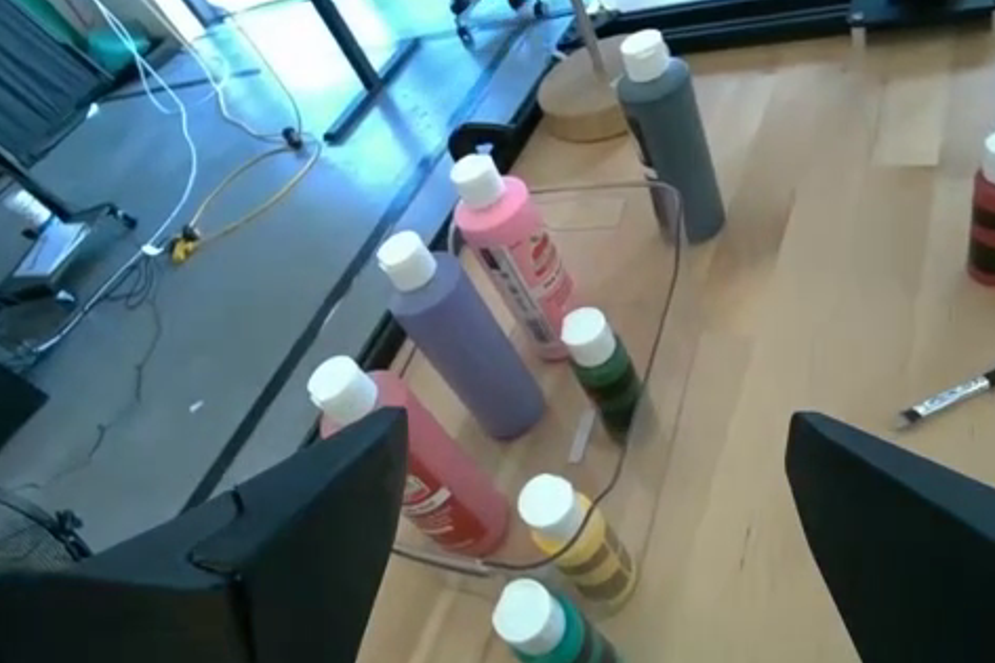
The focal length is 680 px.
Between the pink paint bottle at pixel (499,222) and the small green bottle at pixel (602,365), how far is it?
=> 4.2 inches or so.
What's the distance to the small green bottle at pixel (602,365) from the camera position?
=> I'd estimate 15.0 inches.
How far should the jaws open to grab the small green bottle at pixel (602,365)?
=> My estimate is 1.2 inches.
